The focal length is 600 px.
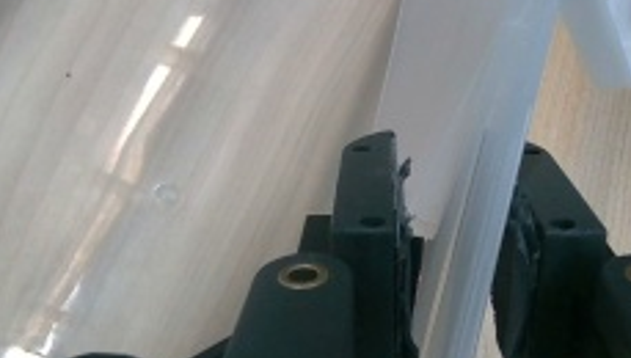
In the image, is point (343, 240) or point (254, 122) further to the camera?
point (254, 122)

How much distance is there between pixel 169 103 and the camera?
0.196m

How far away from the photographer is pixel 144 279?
0.172 meters

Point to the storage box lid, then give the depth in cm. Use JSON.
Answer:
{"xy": [155, 144], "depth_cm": 19.0}

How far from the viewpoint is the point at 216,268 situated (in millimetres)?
173

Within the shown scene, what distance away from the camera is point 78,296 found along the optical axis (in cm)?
17.0

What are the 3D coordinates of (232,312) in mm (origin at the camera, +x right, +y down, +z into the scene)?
(-22, 37, 168)

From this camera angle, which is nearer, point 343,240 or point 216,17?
point 343,240

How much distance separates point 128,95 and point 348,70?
0.070m

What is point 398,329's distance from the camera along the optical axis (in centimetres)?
8.5

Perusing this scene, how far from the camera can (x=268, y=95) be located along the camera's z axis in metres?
0.199

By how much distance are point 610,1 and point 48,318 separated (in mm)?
158

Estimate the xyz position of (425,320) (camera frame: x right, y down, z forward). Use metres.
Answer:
(0.017, 0.021, 0.088)

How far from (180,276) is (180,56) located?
2.94 inches

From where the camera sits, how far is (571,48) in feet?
0.688

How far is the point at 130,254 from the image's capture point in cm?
17.5

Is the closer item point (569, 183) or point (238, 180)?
point (569, 183)

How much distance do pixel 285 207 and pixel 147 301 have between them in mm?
46
